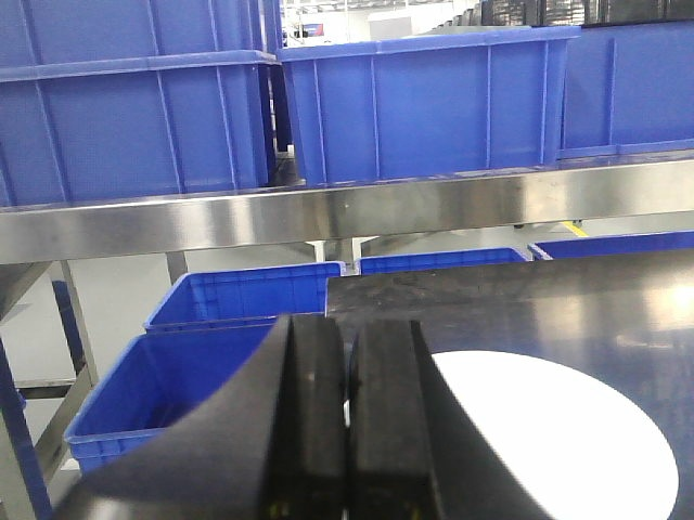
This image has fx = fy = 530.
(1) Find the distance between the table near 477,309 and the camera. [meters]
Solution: 0.51 m
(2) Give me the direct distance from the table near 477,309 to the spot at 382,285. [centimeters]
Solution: 11 cm
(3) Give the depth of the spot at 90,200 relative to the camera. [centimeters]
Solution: 65 cm
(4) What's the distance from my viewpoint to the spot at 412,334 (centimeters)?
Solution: 11 cm
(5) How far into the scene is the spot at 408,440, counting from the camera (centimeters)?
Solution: 8 cm
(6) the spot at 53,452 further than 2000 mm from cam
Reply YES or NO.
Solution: NO
